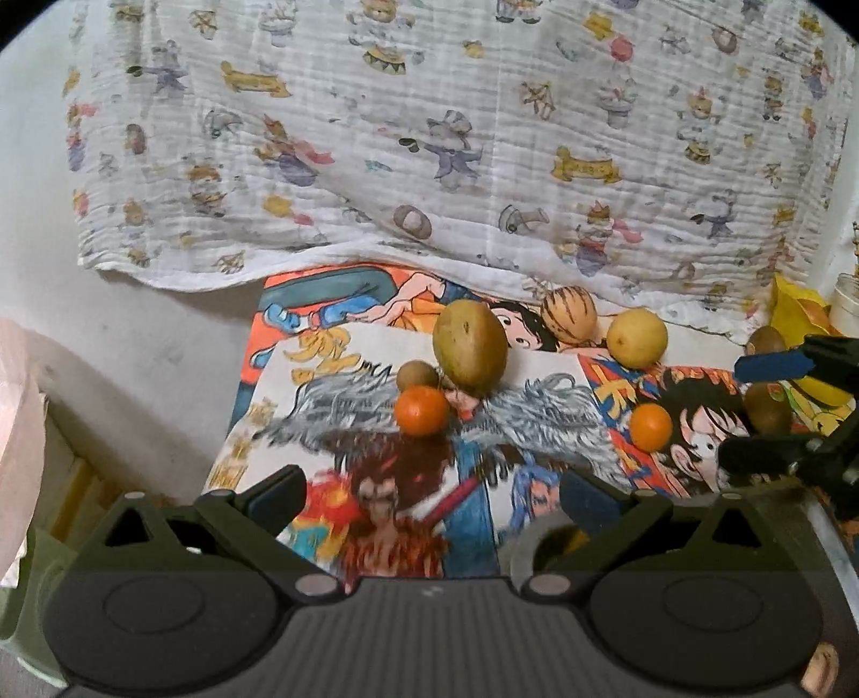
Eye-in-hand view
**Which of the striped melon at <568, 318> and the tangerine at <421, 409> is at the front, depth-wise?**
tangerine

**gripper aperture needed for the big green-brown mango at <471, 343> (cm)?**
5.2

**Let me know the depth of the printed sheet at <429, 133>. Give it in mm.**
298

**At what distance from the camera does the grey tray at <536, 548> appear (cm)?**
18.2

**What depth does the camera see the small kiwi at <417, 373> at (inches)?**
10.2

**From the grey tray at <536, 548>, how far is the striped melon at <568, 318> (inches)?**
8.4

